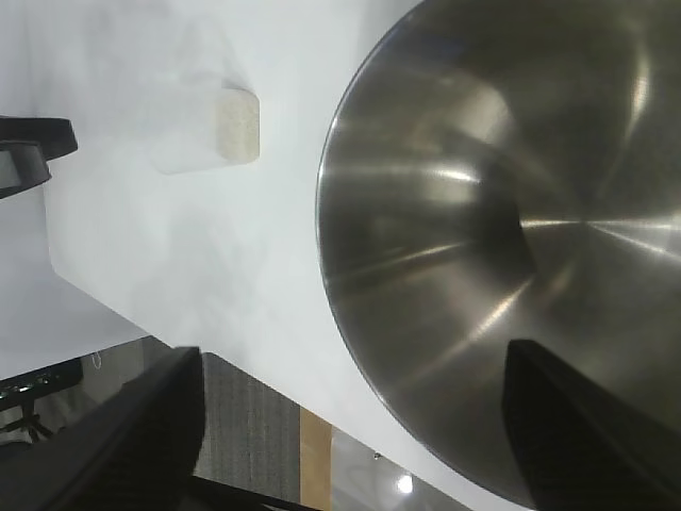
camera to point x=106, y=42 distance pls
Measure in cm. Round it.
43 centimetres
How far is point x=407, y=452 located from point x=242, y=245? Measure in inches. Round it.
6 inches
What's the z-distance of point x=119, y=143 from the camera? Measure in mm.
444 millimetres
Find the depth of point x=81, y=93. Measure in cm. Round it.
47 centimetres
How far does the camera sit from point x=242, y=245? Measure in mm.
360 millimetres
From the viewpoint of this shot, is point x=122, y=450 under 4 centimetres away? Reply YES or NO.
NO
